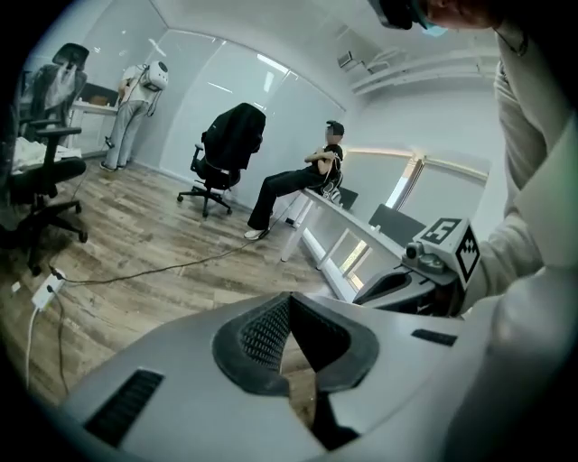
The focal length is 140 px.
The person at pixel (297,180) is how far from the camera? Reply in plain English. The distance between the lens and the person at pixel (297,180) is 1.36 metres.
Quick one: depth of pixel (228,250)? Reply in plain English. Along the camera's viewing axis, pixel (228,250) is 1.11 metres out.
I'd like to know which is nearer the camera: pixel (308,196) or pixel (354,157). Reply in plain English. The nearer to the camera, of pixel (308,196) and pixel (354,157), is pixel (308,196).
Give the depth of pixel (187,133) relative to the camera. Reply in plain English. The distance between the lens and pixel (187,133) is 1.47 metres.
depth from camera for pixel (281,235)
Reply in plain English. The distance between the lens and pixel (281,235) is 1.93 metres.
What's the depth to pixel (193,178)? Reply in plain English. From where the picture was taken, pixel (193,178) is about 1.81 metres away.
What distance separates pixel (293,252) from the camera? Reply in plain English. In this image, the depth of pixel (293,252) is roughly 1.70 metres.
